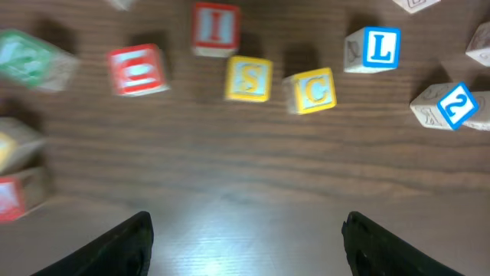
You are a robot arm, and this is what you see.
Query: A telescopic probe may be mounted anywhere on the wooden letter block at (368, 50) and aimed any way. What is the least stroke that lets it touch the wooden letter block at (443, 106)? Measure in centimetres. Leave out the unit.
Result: 5
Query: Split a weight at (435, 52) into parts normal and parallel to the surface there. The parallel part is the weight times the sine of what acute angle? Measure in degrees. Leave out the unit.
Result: 0
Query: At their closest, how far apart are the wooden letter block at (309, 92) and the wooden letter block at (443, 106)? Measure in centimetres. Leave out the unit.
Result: 9
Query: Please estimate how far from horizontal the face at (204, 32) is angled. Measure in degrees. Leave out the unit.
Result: 1
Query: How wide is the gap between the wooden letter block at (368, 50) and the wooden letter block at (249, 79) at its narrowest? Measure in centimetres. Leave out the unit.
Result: 7
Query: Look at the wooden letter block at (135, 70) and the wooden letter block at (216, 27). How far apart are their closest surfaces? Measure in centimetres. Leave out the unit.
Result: 2
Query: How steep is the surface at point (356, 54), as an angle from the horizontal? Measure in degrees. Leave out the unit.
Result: 89
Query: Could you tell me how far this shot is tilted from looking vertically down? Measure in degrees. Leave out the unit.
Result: 10
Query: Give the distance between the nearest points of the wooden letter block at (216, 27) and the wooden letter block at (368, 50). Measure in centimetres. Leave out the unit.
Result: 9
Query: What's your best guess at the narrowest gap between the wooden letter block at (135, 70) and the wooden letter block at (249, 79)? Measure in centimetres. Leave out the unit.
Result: 4
